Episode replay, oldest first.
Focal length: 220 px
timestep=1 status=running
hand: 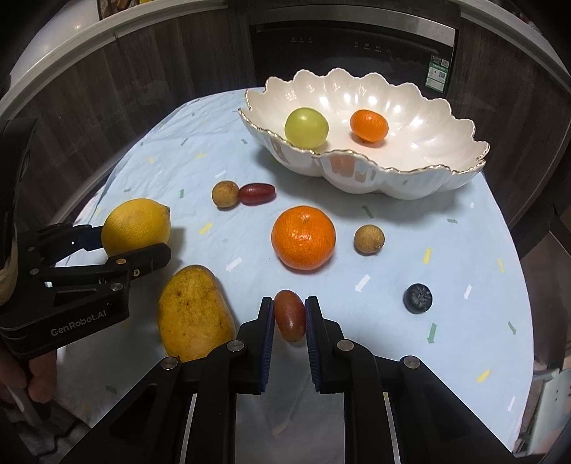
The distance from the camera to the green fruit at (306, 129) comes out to 19.9 centimetres.
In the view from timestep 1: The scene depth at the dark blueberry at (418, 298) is 12.9 centimetres.
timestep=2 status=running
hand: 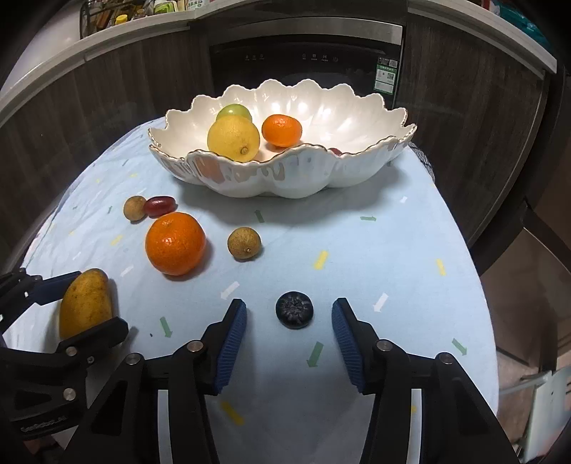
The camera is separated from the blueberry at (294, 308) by 11.8 centimetres.
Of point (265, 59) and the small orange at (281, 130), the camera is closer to the small orange at (281, 130).
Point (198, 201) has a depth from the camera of 19.7 centimetres.
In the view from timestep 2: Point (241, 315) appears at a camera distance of 11.1 centimetres.
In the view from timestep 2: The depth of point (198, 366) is 6.8 centimetres.
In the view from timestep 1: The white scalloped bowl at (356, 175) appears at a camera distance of 13.9 centimetres.
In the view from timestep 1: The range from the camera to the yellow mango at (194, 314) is 11.2 centimetres.
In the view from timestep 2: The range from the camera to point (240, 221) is 17.8 centimetres.
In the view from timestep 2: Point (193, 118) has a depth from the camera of 24.2 centimetres.
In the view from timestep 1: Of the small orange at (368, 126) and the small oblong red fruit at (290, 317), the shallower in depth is the small oblong red fruit.
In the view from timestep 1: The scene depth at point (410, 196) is 15.5 centimetres.
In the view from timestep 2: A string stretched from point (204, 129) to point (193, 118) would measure 2.3 centimetres.
